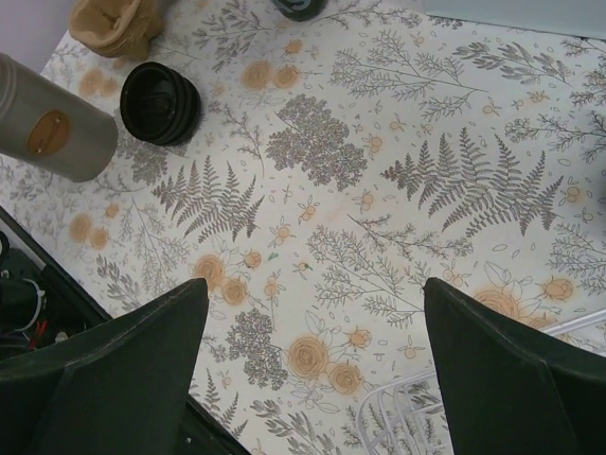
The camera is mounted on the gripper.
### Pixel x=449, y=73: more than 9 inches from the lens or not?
yes

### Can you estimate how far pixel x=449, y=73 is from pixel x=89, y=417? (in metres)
about 0.423 metres

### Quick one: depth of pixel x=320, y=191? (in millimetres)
about 433 millimetres

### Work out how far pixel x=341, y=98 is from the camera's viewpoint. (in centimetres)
about 44.8 centimetres

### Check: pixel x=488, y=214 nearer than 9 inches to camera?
no

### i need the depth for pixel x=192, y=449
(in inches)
about 16.6 inches

